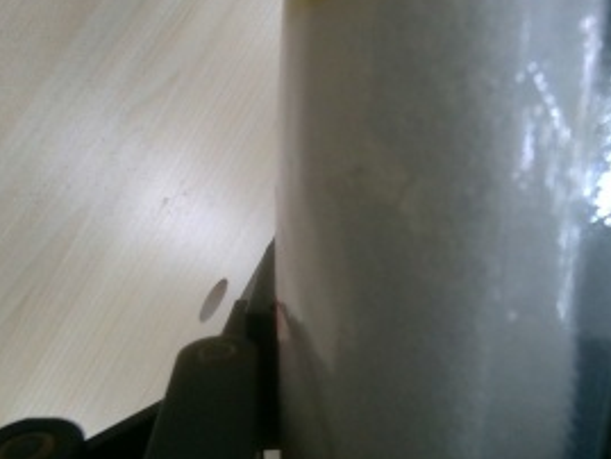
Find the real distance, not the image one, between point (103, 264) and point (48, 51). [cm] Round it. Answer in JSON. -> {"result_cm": 14}
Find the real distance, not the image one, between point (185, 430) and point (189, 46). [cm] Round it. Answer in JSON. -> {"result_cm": 26}
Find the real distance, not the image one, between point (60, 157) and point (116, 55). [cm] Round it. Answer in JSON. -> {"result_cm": 5}
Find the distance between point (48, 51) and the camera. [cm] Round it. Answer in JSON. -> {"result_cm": 20}
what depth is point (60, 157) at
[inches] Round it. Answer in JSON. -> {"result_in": 9}
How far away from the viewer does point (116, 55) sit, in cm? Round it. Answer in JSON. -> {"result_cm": 23}
